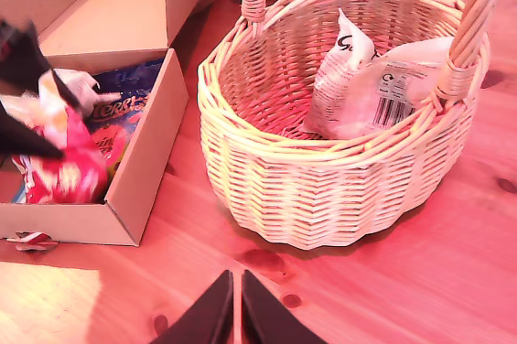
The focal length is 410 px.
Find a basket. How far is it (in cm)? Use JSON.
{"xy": [297, 186], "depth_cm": 25.5}
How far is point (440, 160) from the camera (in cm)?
27.5
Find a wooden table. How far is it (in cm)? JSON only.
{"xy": [371, 304], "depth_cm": 29.6}
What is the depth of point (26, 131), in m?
0.32
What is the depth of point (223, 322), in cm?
9.8
